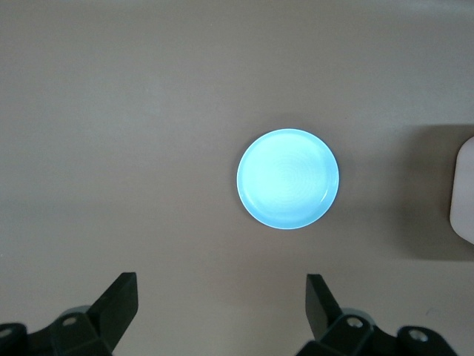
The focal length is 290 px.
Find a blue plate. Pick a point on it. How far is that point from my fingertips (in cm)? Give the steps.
Where the fingertips would meet: at (221, 289), depth: about 16.4 cm
Blue plate: at (286, 172), depth: about 53.1 cm
Ahead = object depth - fingertip depth = 53.1 - 16.4 = 36.7 cm
Right of the fingertips: about 9.8 cm
Down from the fingertips: about -7.8 cm
Straight-line distance = sqrt(ahead^2 + right^2 + down^2) = sqrt(36.7^2 + 9.8^2 + (-7.8)^2) = 38.8 cm
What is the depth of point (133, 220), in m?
0.567
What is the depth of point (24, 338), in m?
0.100
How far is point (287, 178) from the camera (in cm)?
53.3
